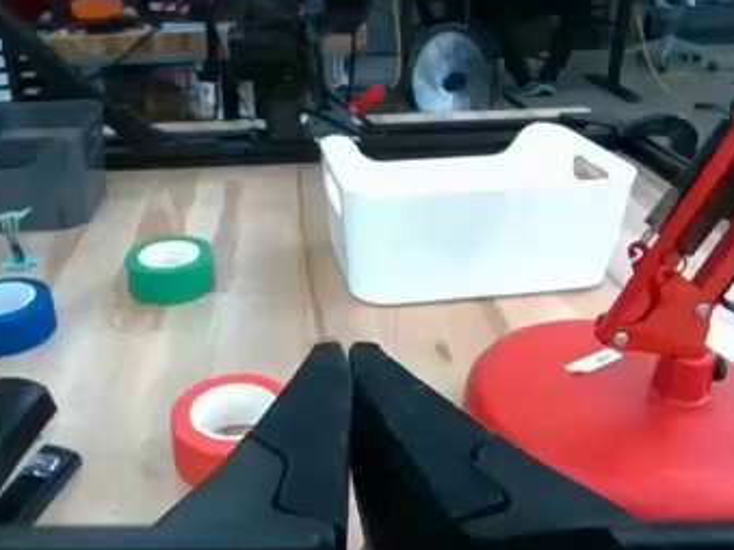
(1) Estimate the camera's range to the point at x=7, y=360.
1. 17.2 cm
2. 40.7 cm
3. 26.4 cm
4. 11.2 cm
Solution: 2
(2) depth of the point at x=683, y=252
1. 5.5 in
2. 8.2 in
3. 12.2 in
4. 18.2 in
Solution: 3
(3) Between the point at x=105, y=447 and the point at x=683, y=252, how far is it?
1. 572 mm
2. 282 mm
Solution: 2
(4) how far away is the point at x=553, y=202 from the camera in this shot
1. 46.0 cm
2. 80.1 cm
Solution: 1
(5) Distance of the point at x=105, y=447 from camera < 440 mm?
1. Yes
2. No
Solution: 1
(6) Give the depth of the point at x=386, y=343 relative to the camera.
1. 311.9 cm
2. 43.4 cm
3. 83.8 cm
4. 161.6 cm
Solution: 2
